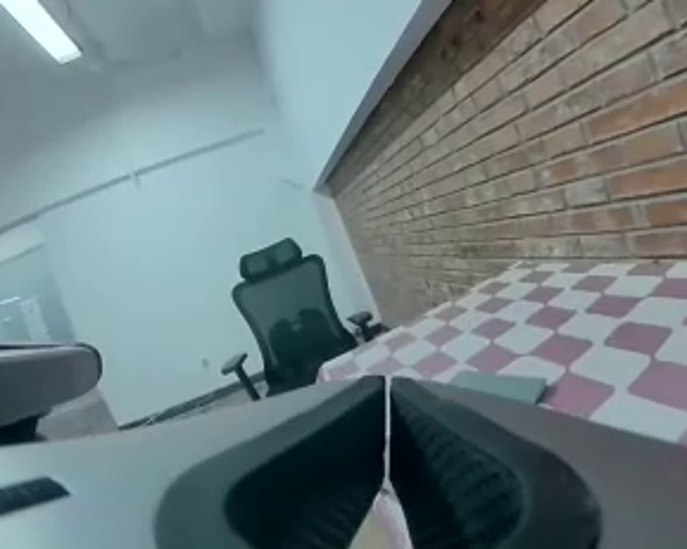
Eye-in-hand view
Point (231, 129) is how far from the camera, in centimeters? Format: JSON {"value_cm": 308}
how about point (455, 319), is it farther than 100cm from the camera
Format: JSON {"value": false}
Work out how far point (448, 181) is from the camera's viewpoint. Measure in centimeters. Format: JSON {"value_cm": 114}
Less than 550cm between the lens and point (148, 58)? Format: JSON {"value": true}
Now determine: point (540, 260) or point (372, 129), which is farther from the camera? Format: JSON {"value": "point (372, 129)"}
